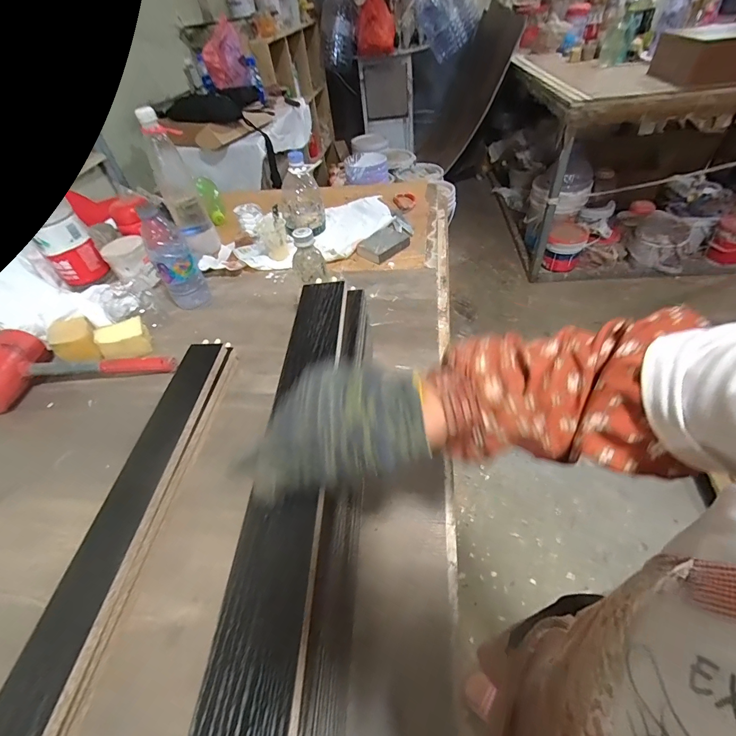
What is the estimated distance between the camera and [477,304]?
198.7cm

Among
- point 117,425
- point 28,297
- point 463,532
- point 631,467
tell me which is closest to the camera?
point 631,467

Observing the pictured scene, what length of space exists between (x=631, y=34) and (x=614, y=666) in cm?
253.8

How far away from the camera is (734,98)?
130.3cm

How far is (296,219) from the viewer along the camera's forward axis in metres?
0.836

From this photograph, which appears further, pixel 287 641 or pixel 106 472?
pixel 106 472

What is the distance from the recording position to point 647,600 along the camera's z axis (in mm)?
197

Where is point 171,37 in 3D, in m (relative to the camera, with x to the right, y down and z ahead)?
(-0.877, -1.471, 1.635)

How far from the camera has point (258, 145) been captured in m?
1.392

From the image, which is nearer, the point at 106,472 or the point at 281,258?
the point at 106,472

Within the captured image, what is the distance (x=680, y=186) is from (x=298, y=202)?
7.304 feet

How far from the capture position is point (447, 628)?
0.345m

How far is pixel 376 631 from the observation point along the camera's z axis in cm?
33.9

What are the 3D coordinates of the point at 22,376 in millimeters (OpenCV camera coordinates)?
(-533, 13, 565)

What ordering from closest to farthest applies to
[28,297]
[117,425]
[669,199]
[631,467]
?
1. [631,467]
2. [117,425]
3. [28,297]
4. [669,199]

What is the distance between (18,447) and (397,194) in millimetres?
942

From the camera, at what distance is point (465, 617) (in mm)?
1038

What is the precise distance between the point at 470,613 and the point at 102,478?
1.020m

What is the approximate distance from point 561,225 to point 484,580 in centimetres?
172.8

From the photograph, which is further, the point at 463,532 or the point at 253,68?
the point at 253,68

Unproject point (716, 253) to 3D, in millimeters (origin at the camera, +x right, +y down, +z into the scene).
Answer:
(1776, -584, 1871)

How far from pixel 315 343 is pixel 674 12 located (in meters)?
2.374

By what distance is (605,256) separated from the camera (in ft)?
6.493
